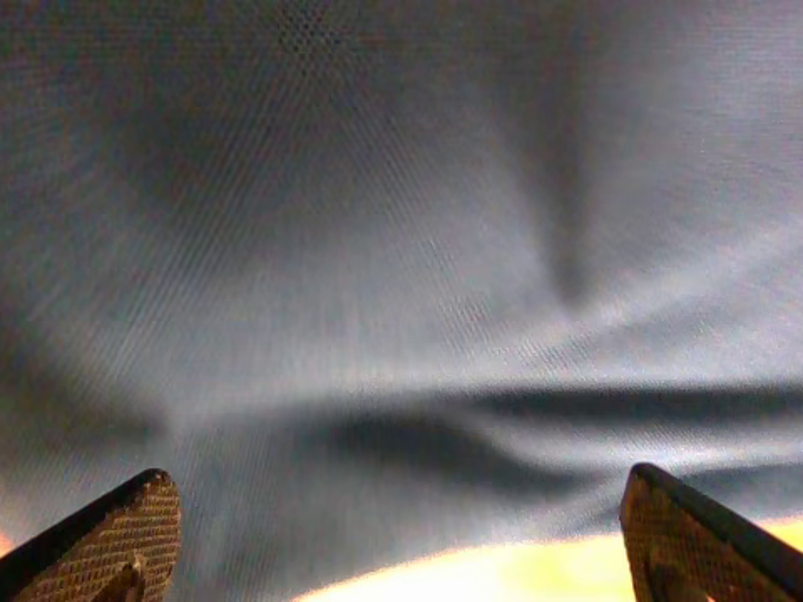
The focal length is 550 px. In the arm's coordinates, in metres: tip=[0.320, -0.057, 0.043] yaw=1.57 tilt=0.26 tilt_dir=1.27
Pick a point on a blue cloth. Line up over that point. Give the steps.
Blue cloth: at (385, 251)
Where the gripper would land: (334, 331)
Offset right in the picture ≈ 0.013 m
Offset up in the picture ≈ 0.021 m
Picture right, in the arm's axes = (cos(yaw), sin(yaw)) = (cos(1.57), sin(1.57)) = (0.001, 1.000)
Picture up, in the arm's axes = (-sin(yaw), cos(yaw)) = (-1.000, 0.001)
Move = offset right * picture right + offset up * picture up = 0.013 * (0.001, 1.000) + 0.021 * (-1.000, 0.001) = (-0.021, 0.013) m
Goal = tip + move = (0.320, -0.057) + (-0.021, 0.013) = (0.299, -0.044) m
Length of the move = sqrt((-0.021)^2 + 0.013^2) = 0.025 m
Lined up before the move (within 0.02 m)? 0.025 >= 0.02, so no
